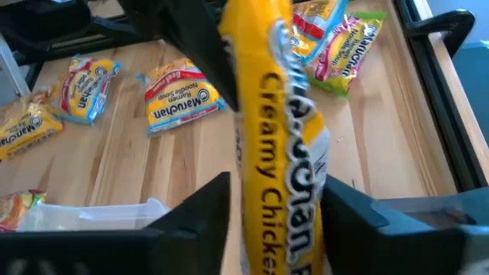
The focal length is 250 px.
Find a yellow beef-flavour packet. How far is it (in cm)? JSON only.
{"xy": [79, 92], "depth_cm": 43.6}
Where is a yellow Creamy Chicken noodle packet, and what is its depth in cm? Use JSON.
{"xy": [29, 124], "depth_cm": 43.8}
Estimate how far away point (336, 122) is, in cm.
33.9
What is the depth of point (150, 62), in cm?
47.7
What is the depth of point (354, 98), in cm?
34.7
